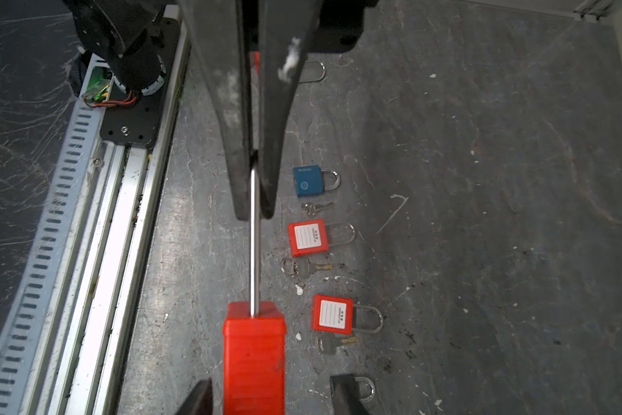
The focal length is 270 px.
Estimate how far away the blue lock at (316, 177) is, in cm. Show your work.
Real size ≈ 3.8 cm
Edges: (315, 165), (319, 195)
Apparent size = √((319 - 315)² + (195 - 165)²) = 30 px
Distance = focal length · real size / apparent size = 270 · 3.8 / 30 = 34.2 cm
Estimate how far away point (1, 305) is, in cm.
31.5
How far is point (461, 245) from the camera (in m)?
0.367
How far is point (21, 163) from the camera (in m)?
0.352
